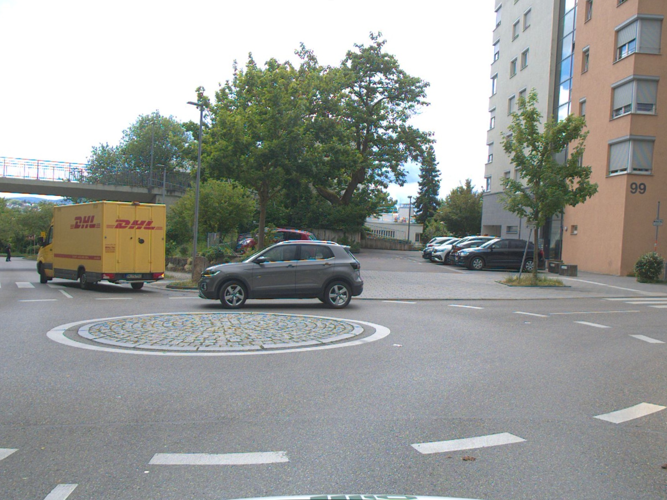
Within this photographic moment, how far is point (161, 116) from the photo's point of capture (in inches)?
2279

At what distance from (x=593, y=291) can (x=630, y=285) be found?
354 cm

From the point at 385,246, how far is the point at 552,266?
2399 centimetres

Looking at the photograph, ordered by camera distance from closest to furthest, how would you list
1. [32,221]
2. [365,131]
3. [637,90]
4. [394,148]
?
[637,90] → [365,131] → [394,148] → [32,221]

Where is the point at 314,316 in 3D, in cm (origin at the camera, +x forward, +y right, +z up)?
(1409, -40, -133)

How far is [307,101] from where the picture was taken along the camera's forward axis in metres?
31.0

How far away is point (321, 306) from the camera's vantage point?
55.6 feet

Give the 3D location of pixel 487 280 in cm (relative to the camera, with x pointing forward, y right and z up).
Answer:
(2529, 579, -110)

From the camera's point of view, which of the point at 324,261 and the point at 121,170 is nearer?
the point at 324,261

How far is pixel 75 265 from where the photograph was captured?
22062mm

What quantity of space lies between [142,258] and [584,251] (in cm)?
2538

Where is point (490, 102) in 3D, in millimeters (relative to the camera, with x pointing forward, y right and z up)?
(58155, 13530, 12116)

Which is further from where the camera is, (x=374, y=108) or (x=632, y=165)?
(x=374, y=108)

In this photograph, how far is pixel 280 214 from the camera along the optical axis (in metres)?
50.7

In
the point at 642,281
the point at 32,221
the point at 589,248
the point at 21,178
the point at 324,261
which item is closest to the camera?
the point at 324,261

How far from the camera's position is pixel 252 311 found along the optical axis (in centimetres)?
1511

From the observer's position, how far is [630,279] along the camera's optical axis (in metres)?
27.8

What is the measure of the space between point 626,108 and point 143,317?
2812 cm

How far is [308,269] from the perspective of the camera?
16312 millimetres

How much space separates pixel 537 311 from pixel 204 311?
302 inches

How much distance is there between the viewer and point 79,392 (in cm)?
674

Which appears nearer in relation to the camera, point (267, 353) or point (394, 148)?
point (267, 353)

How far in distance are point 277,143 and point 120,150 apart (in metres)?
36.3
